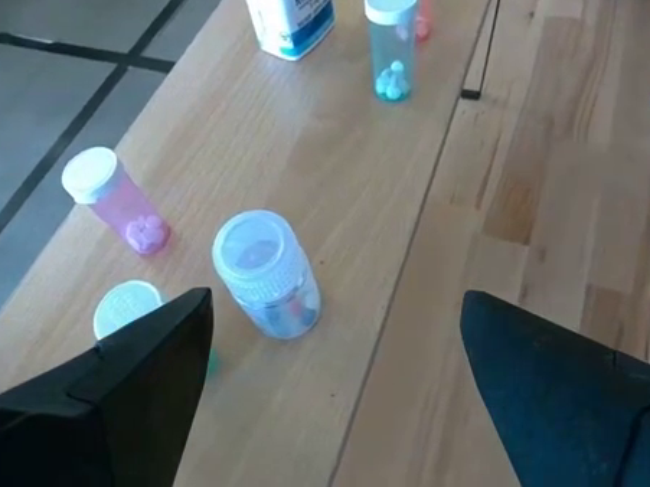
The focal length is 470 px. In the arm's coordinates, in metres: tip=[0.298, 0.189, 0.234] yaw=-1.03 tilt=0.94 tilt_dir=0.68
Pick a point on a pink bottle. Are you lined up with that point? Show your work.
Pink bottle: pixel (101, 186)
Going straight down, the gripper lands at: (394, 458)
Gap right in the image ≈ -0.106 m
Gap up in the image ≈ 0.082 m
Image right, in the arm's axes = (cos(yaw), sin(yaw)) = (cos(-1.03), sin(-1.03)) = (0.515, -0.857)
Image up, in the arm's axes = (-sin(yaw), cos(yaw)) = (0.857, 0.515)
Move = gap right × image right + gap up × image up = -0.106 × (0.515, -0.857) + 0.082 × (0.857, 0.515) = (0.016, 0.133) m
Target = tip + move = (0.298, 0.189) + (0.016, 0.133) = (0.314, 0.322) m
Length of the move = √(0.016² + 0.133²) = 0.134 m
Lined up (within 0.02 m)? 0.134 ≥ 0.02, so no
